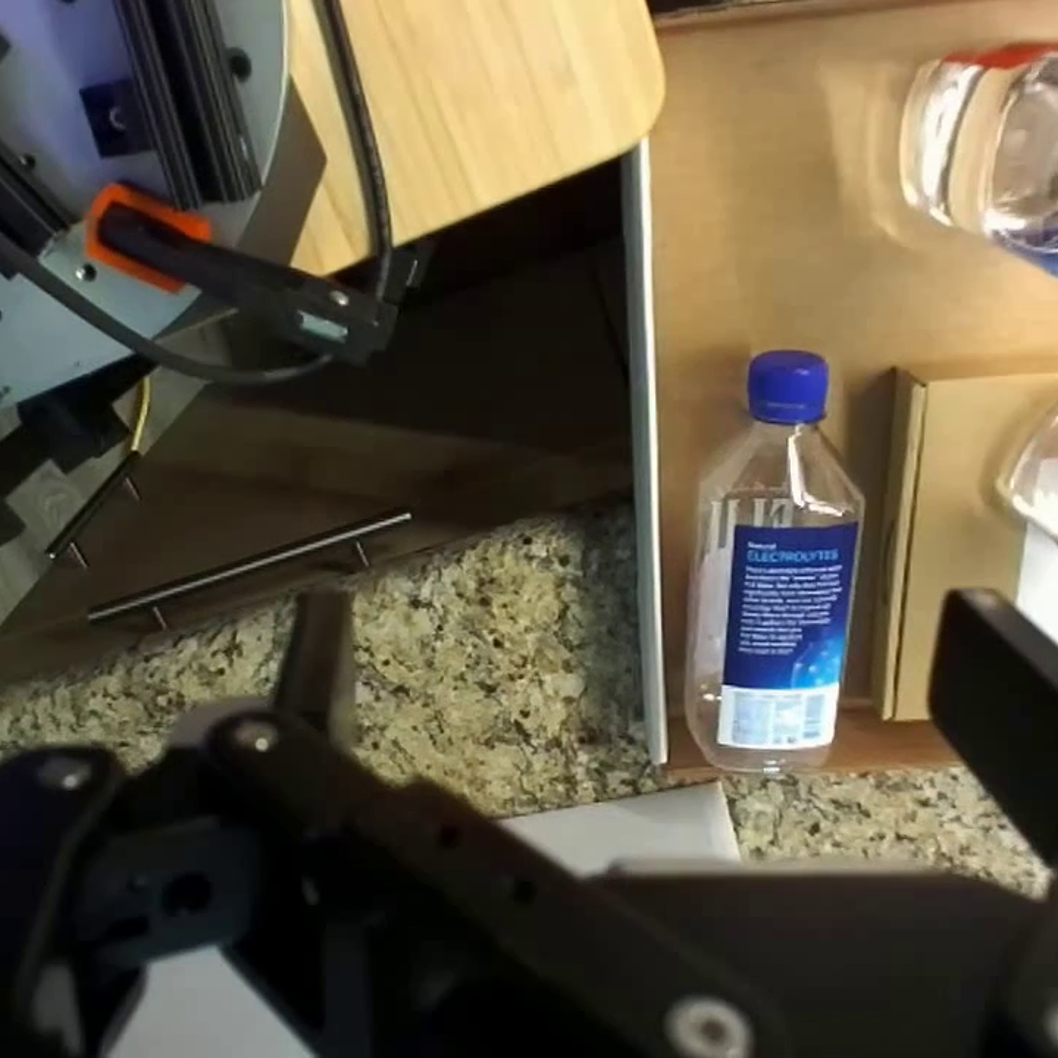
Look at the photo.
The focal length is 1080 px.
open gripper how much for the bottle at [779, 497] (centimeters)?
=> 6.1 cm
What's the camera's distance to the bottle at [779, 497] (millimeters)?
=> 422 mm
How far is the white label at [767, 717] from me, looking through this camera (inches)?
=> 17.9 in
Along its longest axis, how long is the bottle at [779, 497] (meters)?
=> 0.180 m
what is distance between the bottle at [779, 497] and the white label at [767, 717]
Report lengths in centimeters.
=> 9.8 cm
